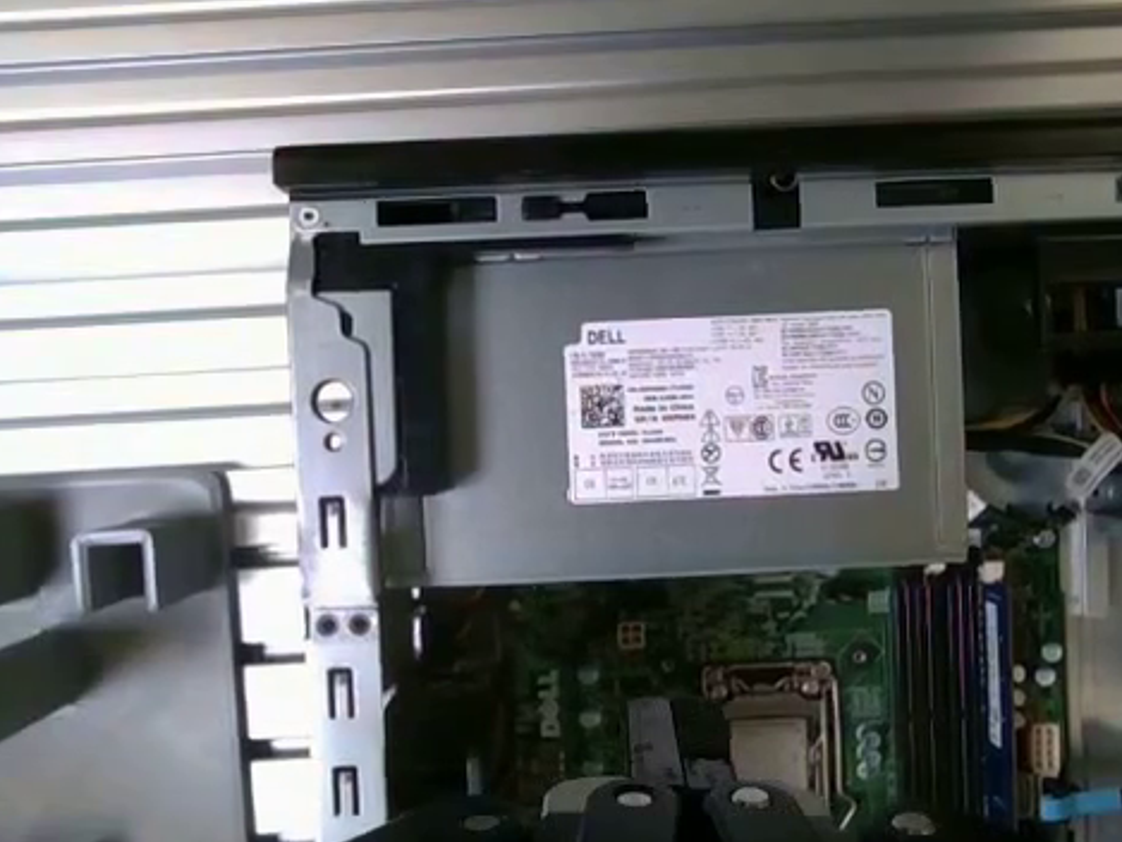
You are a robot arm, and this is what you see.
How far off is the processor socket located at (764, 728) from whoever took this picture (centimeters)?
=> About 36 cm.
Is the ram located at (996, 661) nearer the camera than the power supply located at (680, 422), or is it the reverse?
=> The power supply.
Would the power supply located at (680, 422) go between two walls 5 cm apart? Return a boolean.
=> False
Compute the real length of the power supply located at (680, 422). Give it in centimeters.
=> About 12 cm.
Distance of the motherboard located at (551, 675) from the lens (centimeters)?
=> About 37 cm.
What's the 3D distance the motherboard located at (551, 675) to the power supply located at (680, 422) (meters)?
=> About 0.18 m.
